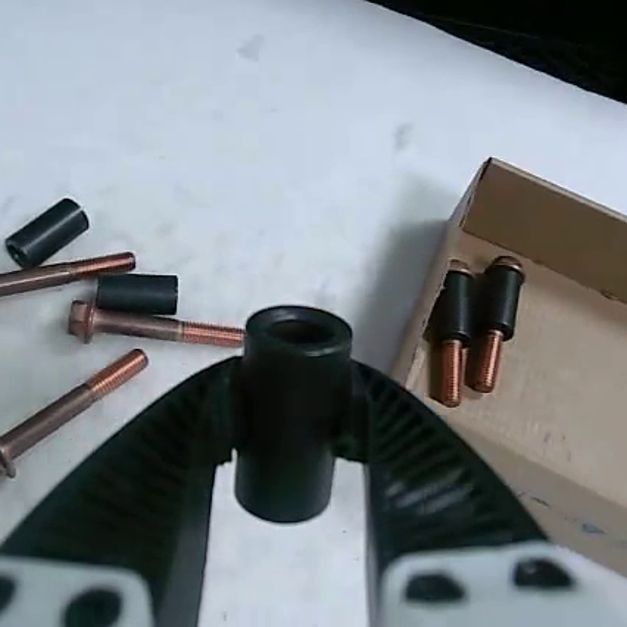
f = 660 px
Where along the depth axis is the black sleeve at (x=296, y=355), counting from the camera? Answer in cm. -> 12 cm
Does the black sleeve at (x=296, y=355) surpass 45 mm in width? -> no
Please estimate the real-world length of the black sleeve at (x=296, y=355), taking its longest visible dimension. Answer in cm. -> 4 cm
